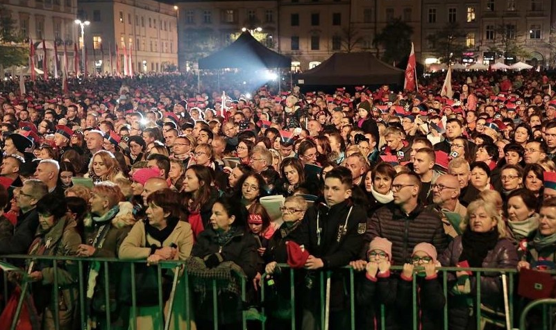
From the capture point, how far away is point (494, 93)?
2718cm

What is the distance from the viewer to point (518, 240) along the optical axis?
5771 mm

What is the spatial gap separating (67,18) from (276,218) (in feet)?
243

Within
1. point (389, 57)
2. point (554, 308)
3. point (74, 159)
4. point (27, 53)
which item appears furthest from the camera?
point (389, 57)

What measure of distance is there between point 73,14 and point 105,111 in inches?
2460

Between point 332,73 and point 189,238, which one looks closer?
point 189,238

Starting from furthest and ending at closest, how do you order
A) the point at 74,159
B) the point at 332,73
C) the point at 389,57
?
1. the point at 389,57
2. the point at 332,73
3. the point at 74,159

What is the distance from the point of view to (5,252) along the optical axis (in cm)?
596

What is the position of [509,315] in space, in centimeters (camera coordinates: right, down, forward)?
(157, 102, 510)

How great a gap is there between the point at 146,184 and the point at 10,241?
49.7 inches

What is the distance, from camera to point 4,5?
60.8 metres

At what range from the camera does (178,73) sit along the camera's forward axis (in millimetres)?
75892

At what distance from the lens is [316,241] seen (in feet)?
19.2

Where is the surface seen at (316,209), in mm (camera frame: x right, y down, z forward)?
(306, 359, 5996)

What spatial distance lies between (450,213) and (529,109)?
11.7m

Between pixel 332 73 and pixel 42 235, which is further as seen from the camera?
pixel 332 73

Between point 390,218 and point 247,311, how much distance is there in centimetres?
132

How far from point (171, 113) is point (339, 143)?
24.6ft

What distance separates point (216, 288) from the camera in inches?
217

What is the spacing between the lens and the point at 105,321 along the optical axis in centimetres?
595

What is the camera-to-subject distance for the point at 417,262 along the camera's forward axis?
5.23m

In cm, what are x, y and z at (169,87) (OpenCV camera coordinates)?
(-533, -381, 3676)

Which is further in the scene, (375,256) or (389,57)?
(389,57)
